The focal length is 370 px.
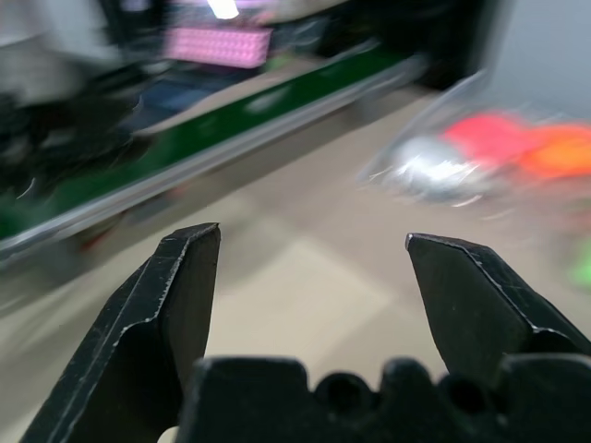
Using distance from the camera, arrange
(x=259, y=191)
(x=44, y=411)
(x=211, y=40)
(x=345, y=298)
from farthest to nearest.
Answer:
(x=211, y=40), (x=259, y=191), (x=345, y=298), (x=44, y=411)

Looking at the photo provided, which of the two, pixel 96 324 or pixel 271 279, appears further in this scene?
pixel 271 279

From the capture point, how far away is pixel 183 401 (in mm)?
68

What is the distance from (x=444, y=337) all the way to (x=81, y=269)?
1.215 feet

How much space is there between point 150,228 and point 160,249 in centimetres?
35.7

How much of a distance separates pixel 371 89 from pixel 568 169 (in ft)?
0.843

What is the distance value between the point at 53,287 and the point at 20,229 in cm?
6.7

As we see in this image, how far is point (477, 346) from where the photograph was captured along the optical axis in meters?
0.072

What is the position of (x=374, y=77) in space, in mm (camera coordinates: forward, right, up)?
(515, 116, 204)

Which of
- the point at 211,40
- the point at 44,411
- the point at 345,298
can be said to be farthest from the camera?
the point at 211,40

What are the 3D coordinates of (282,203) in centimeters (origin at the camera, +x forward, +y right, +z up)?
(42.7, -1.1, 2.1)

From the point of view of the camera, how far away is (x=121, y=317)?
6.0 cm

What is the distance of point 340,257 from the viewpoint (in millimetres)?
360

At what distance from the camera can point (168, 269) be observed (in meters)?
0.069

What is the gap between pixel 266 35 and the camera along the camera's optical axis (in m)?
0.809

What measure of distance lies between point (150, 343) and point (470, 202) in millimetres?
389

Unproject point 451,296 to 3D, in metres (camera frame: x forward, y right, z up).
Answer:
(0.082, 0.036, -0.017)

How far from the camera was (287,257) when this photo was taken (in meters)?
0.366

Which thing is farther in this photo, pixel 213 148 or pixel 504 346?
pixel 213 148

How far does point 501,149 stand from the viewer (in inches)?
16.28

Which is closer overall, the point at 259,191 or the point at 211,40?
the point at 259,191

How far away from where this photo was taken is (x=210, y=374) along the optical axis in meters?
0.050

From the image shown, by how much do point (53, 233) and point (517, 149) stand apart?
0.489 meters
